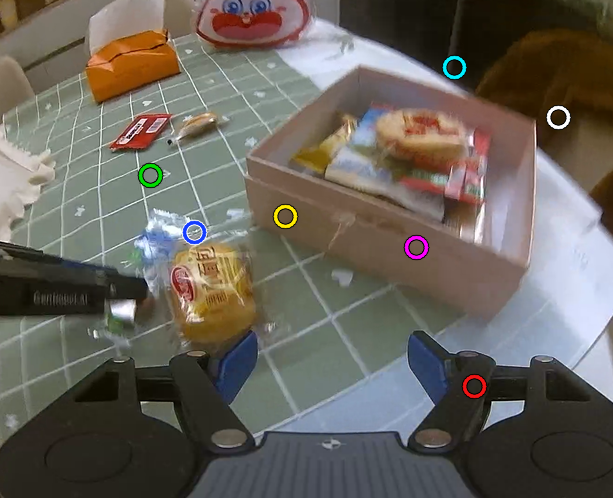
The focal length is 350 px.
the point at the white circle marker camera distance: 49.9 cm
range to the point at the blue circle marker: 27.6 cm
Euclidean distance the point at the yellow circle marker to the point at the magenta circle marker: 9.6 cm
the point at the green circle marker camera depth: 33.0 cm
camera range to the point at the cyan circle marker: 206.0 cm
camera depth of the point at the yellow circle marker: 24.8 cm
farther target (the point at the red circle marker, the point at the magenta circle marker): the point at the magenta circle marker
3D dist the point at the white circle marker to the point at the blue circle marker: 65.8 cm
